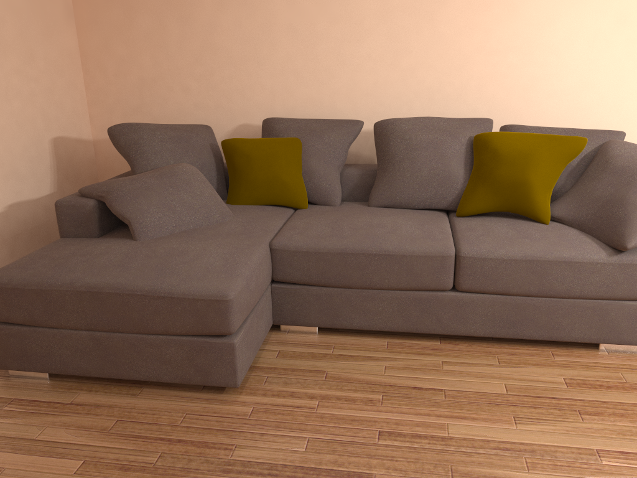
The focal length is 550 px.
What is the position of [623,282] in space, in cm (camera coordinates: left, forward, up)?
(-152, 275, -22)

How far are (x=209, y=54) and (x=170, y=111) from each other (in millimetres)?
559

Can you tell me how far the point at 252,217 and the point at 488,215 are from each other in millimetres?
1438

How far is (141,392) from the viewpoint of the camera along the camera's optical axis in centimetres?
264

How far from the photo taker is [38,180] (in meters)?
3.91

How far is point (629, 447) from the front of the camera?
2.20 metres

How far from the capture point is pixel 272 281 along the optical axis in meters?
3.13

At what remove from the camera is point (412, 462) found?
214 cm

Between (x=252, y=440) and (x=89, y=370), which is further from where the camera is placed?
(x=89, y=370)

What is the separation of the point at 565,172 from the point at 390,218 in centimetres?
107

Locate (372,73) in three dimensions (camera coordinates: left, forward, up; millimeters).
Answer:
(-392, 4023, 1209)

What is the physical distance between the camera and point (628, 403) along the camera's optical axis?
248cm

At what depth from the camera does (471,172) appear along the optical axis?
11.3 ft

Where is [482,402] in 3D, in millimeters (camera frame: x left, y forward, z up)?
(-744, 2504, -741)

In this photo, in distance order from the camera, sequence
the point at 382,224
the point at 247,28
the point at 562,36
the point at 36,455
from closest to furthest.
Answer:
the point at 36,455, the point at 382,224, the point at 562,36, the point at 247,28

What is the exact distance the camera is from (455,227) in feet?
10.5

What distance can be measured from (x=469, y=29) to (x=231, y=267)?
2461 millimetres

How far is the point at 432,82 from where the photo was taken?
3.98m

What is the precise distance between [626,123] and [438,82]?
1.33m

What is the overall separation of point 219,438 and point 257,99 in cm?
270

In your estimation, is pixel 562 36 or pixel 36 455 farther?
pixel 562 36

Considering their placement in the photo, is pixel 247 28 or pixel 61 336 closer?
pixel 61 336

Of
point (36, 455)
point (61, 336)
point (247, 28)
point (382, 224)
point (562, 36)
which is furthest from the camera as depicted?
point (247, 28)
